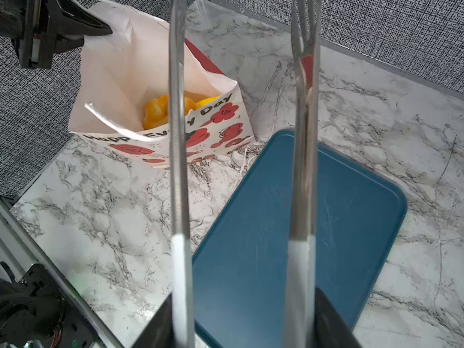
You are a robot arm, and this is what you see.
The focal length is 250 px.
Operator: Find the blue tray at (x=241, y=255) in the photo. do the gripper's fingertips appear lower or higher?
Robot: lower
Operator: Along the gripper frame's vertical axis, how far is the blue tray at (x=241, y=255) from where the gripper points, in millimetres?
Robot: down by 251 mm
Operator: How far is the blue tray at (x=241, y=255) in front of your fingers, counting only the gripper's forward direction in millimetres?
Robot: 273 mm
